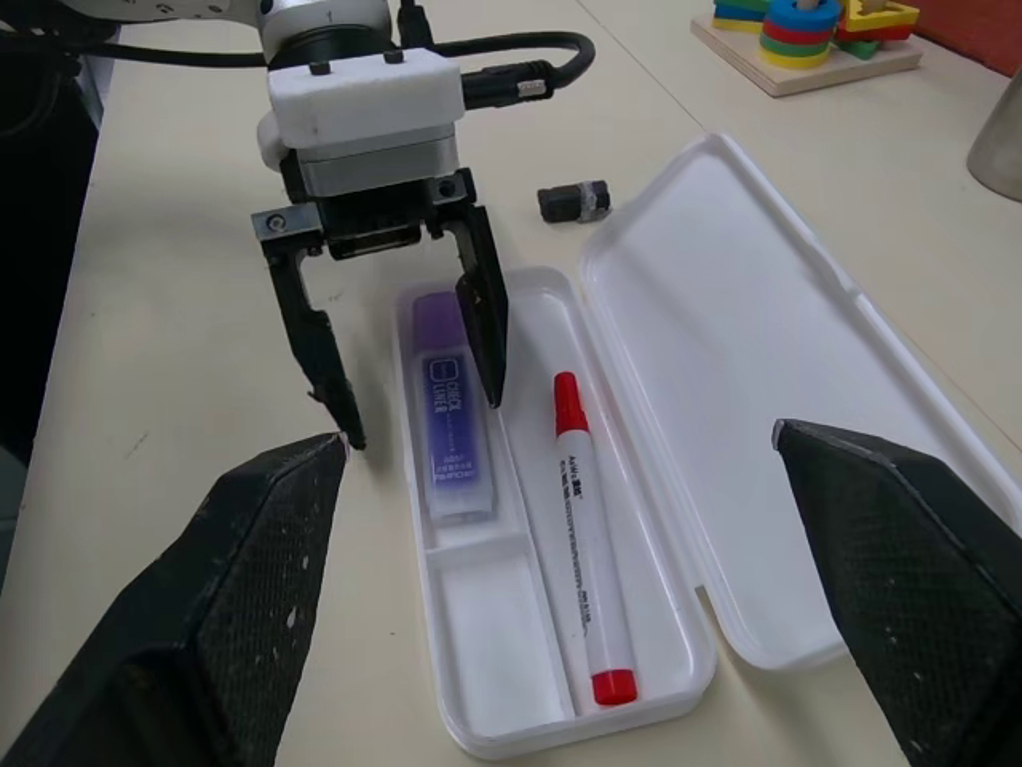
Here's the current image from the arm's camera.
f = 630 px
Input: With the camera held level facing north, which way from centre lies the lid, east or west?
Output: East
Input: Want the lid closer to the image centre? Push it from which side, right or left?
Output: Right
